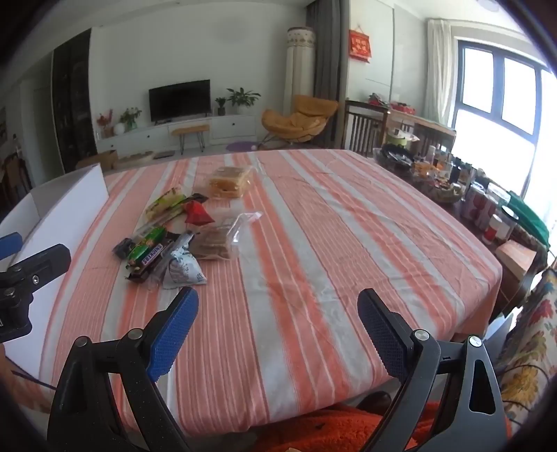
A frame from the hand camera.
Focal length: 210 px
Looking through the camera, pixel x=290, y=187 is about 48 cm away.
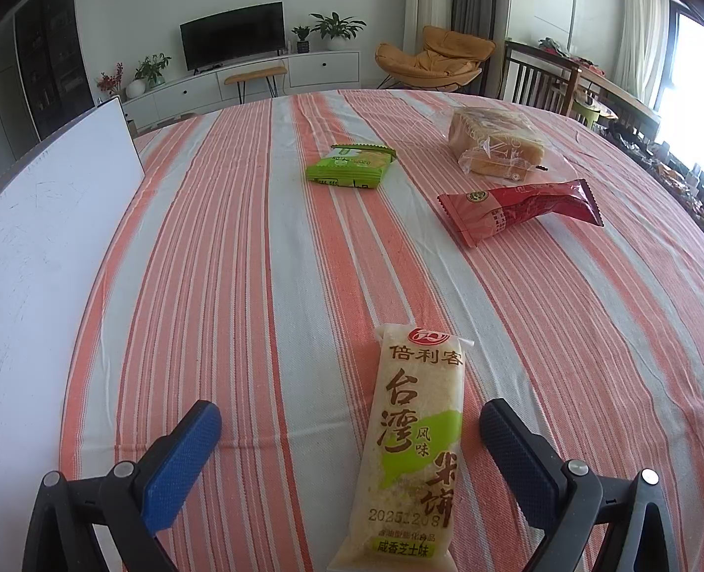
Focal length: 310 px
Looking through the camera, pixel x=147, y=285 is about 15 cm away.
